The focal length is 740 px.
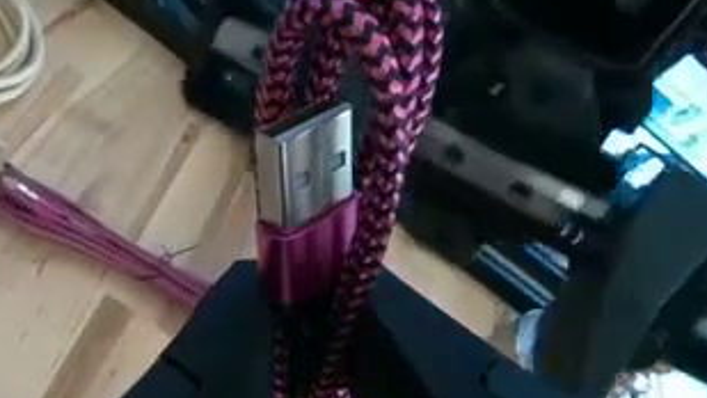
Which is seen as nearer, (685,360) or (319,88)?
(319,88)

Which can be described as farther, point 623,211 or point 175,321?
point 175,321

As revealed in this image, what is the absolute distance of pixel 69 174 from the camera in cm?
42.5

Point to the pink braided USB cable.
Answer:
(328, 142)

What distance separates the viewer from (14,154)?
0.407m

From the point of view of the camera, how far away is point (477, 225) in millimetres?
216

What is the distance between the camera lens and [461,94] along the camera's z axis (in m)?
0.203

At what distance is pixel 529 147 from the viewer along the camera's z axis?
0.666 feet

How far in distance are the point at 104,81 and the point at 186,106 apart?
0.064 metres

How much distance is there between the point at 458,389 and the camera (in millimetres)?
70

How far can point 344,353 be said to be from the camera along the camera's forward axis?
0.093 m

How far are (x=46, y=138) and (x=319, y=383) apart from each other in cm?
38.4

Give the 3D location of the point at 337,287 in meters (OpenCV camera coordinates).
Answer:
(-0.002, 0.011, 0.092)

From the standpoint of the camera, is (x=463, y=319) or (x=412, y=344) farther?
(x=463, y=319)

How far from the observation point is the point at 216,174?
0.508 metres

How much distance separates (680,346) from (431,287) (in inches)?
15.34

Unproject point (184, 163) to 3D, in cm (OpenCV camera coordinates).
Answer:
(-11.6, -2.4, 49.4)

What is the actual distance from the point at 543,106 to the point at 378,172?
12.6 cm
